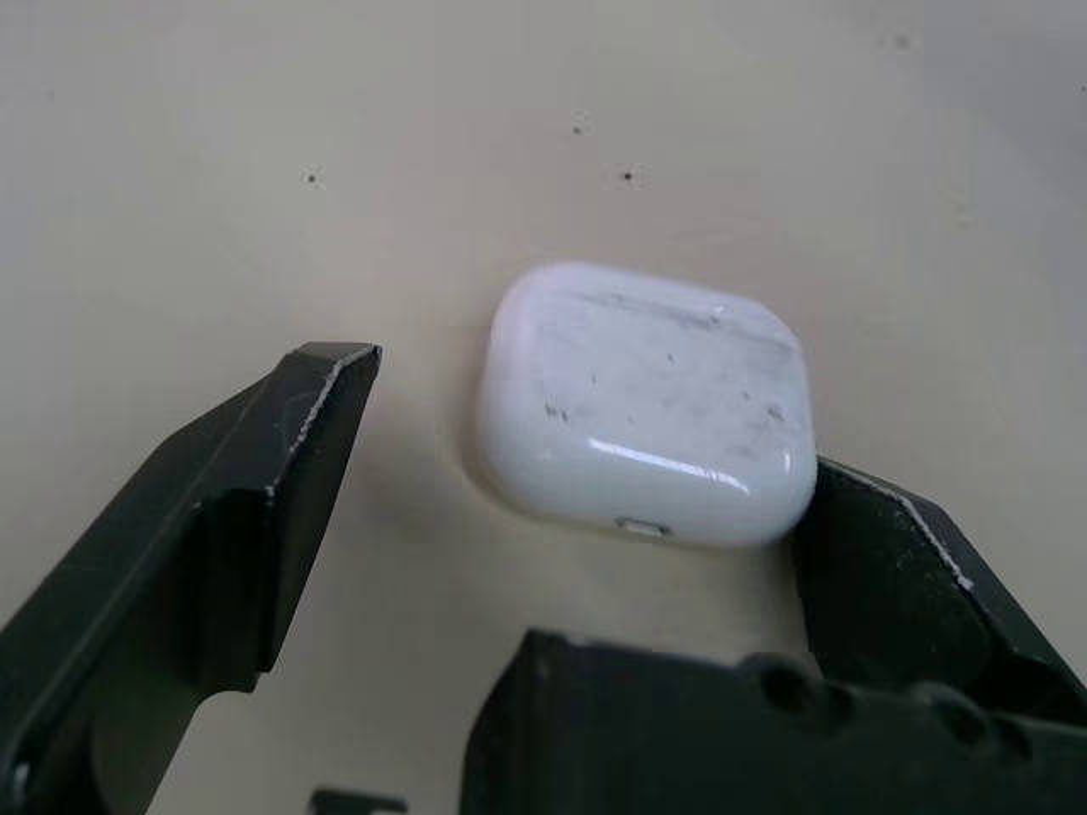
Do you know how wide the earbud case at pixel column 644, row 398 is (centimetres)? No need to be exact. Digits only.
5
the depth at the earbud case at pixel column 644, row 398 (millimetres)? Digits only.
89
